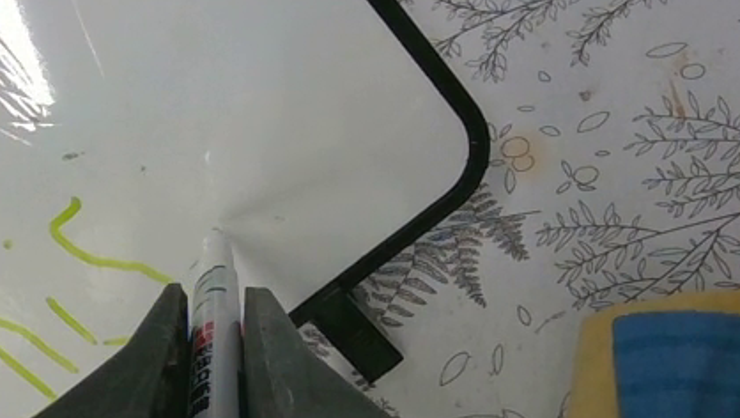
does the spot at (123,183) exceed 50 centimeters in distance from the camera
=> No.
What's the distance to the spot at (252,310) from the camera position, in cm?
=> Approximately 13.1 centimeters.
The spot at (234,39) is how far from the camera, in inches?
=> Approximately 7.6 inches.
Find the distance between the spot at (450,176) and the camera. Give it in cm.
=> Approximately 21.8 centimeters.
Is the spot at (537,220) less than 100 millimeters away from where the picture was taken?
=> No.
